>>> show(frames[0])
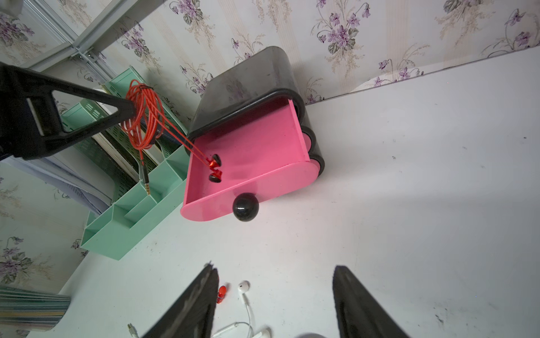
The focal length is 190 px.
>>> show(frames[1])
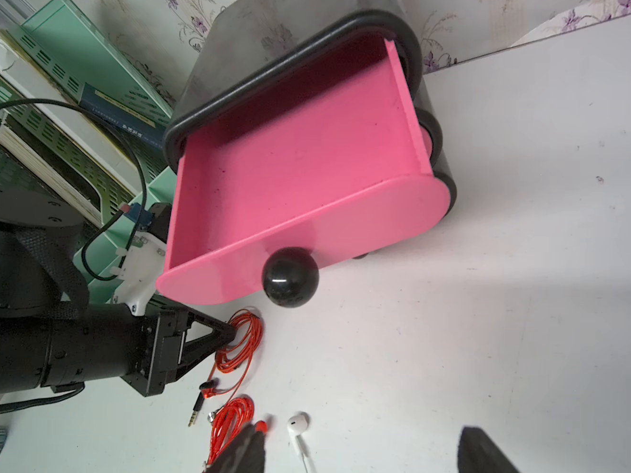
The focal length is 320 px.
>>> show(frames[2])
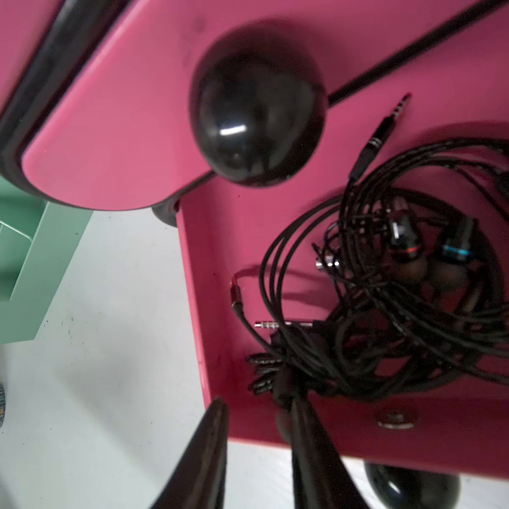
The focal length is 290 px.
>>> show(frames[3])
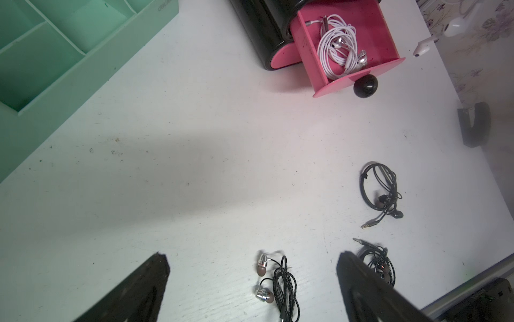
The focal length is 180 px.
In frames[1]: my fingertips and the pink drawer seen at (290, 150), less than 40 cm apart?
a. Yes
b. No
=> a
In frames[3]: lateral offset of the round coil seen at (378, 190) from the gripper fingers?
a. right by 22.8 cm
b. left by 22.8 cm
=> a
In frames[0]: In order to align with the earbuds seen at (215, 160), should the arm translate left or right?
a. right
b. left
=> b
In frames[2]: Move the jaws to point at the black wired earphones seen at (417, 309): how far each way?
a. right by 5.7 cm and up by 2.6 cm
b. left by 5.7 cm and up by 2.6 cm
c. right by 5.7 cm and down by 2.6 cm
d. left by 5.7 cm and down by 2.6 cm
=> a
